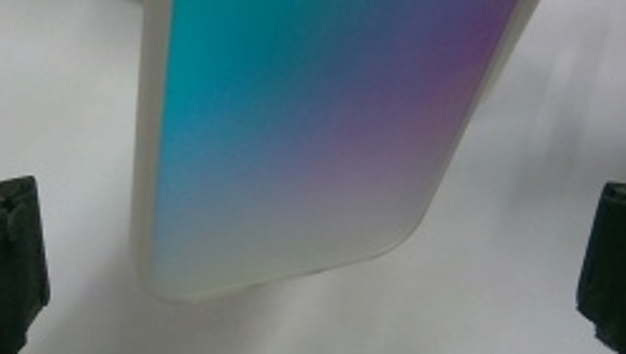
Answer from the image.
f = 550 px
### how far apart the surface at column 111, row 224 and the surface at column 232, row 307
71 mm

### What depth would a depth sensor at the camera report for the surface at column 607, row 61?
344 mm

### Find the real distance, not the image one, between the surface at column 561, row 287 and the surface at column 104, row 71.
261 mm

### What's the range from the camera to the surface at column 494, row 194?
276 mm

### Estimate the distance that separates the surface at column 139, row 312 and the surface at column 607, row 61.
303 mm

